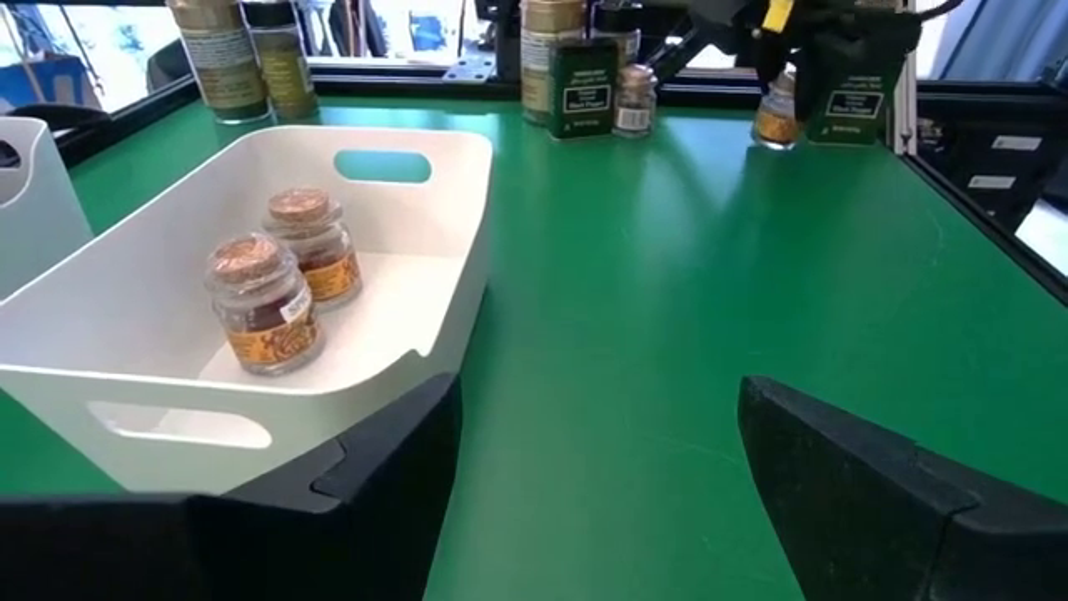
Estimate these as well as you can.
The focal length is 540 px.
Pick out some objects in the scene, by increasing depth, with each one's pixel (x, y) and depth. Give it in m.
- white plastic bin: [119, 348], 0.213 m
- spice bottle: [264, 308], 0.235 m
- spice bottle: [307, 221], 0.270 m
- white plastic bin: [42, 221], 0.303 m
- spice bottle: [583, 75], 0.471 m
- spice bottle: [636, 101], 0.489 m
- spice bottle: [216, 39], 0.492 m
- spice bottle: [276, 32], 0.512 m

